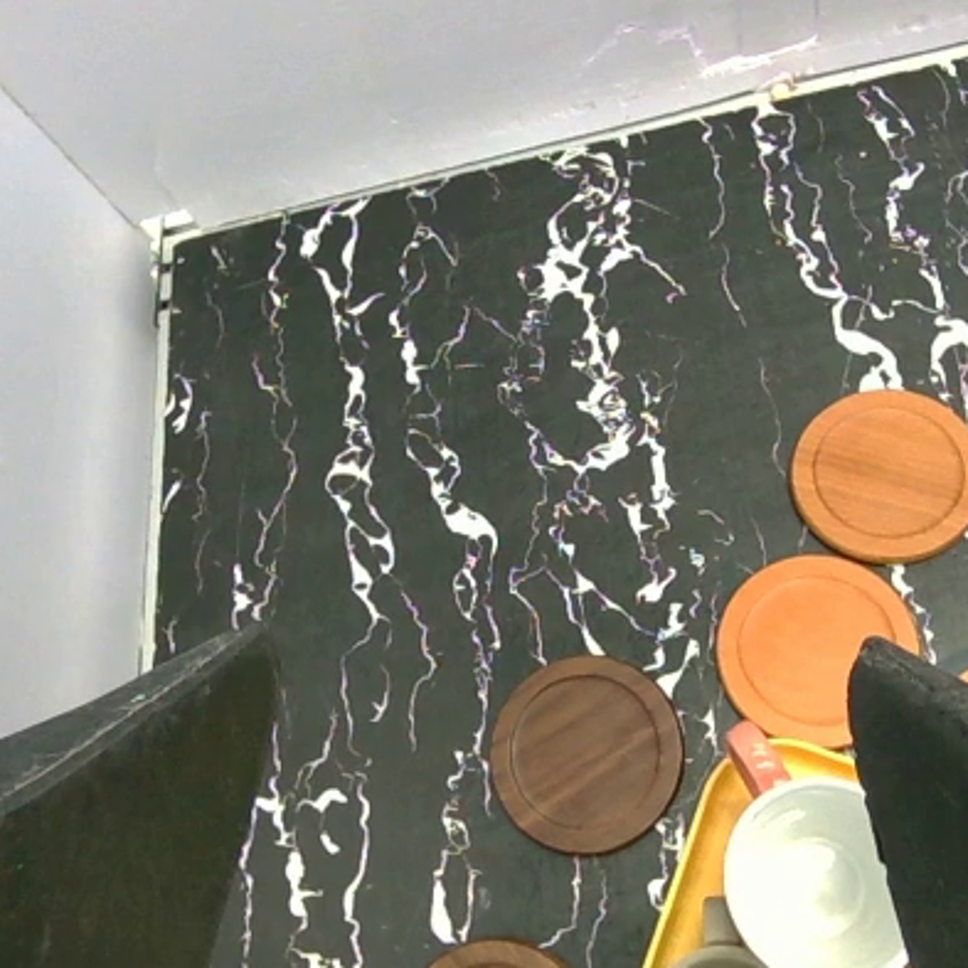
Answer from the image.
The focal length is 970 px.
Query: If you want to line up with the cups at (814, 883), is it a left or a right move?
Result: Going by the photo, right.
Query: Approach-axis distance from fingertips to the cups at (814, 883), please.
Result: Looks like 3.8 centimeters.
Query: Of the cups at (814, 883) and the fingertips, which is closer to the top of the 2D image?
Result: The fingertips are nearer the top of the 2D image than the cups at (814, 883).
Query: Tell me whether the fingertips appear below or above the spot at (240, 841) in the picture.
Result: In the picture, the fingertips are above the spot at (240, 841).
